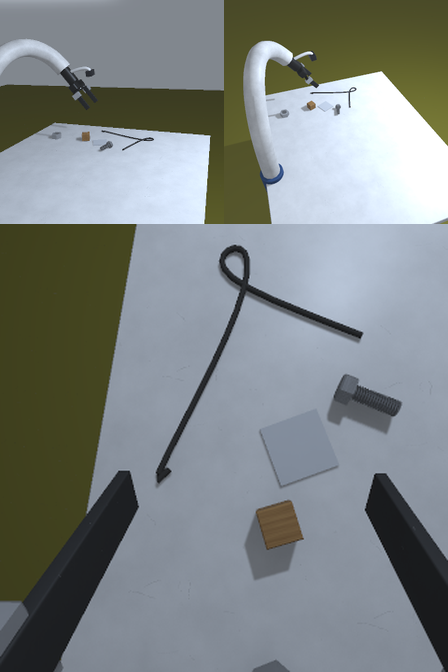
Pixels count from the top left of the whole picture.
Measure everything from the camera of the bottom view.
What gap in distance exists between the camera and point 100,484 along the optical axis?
0.293 meters

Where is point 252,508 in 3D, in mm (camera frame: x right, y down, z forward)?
(29, 58, 268)

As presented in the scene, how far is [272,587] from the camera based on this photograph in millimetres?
257

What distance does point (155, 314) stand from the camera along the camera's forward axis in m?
0.309

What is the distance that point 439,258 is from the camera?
0.272 metres

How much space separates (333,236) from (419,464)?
25.5cm

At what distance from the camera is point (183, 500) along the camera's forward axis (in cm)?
27.9

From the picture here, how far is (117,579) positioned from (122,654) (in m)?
0.066

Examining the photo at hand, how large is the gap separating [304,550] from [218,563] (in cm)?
8.1

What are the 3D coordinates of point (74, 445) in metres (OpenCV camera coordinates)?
(-0.486, -0.008, 0.980)

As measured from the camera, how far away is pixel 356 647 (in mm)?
240

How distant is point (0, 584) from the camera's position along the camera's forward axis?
3.133 ft

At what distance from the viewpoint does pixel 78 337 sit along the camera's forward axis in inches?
40.56

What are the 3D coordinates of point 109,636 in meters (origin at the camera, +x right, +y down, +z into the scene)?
(-0.104, 0.174, 0.273)

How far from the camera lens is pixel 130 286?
31.7cm
